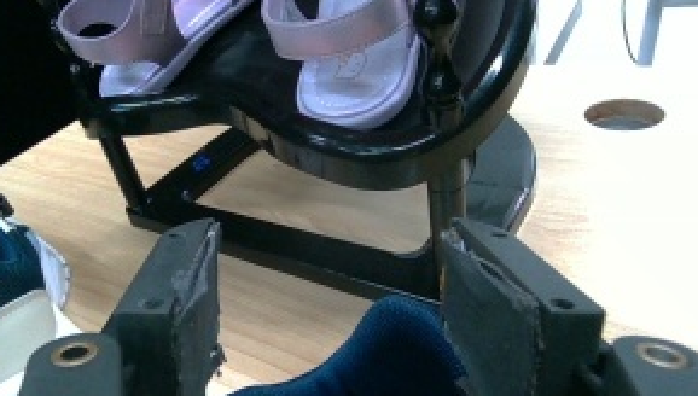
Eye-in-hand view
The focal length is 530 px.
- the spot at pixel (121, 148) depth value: 360 mm
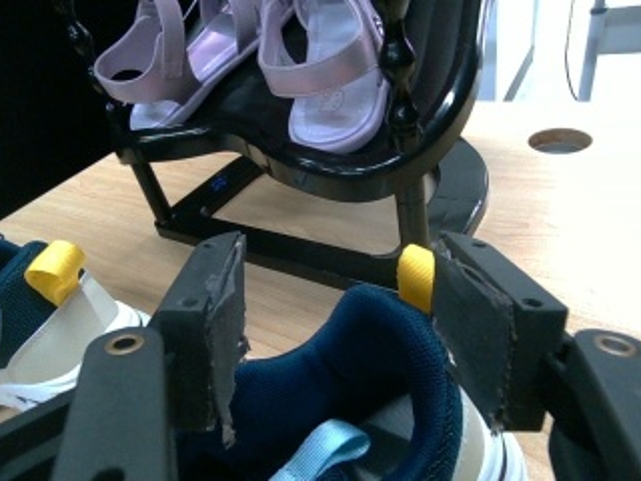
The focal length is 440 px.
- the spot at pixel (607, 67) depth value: 1665 mm
